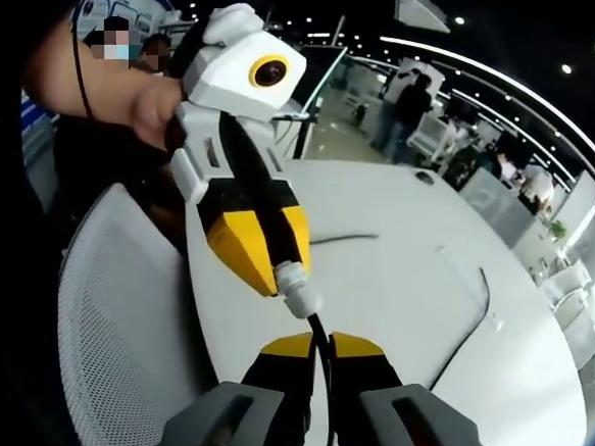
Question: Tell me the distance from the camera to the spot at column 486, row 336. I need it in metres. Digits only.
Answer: 0.307

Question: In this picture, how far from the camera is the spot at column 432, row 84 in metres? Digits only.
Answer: 2.951

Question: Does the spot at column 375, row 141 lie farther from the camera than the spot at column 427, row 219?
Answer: Yes.

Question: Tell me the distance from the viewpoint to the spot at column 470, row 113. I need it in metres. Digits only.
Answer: 2.297

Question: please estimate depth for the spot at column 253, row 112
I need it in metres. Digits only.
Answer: 0.145

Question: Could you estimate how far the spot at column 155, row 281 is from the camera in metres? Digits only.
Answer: 0.266

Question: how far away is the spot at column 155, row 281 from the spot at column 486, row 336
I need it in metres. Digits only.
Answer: 0.681

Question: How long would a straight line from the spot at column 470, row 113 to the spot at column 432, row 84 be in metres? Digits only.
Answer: 1.165

